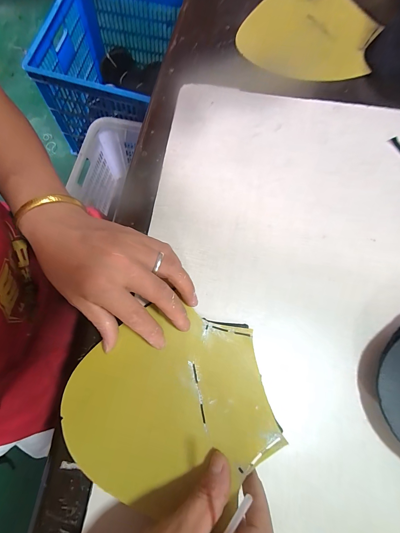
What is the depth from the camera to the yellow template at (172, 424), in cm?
22.4
